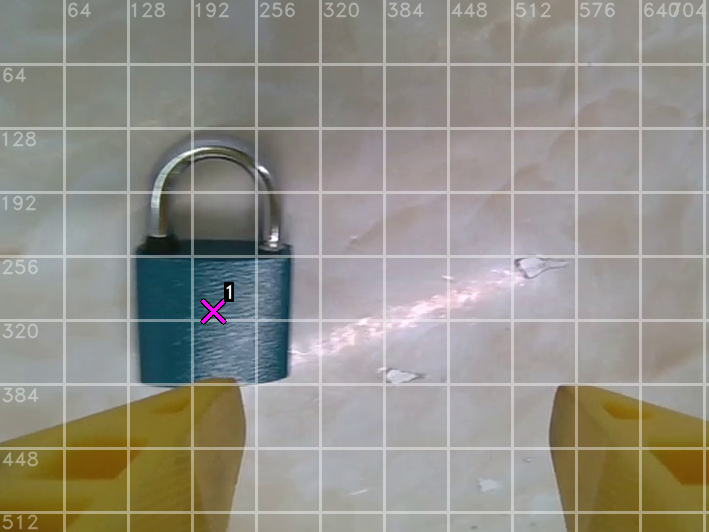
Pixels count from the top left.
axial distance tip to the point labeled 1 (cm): 3.8
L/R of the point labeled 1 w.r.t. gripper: left
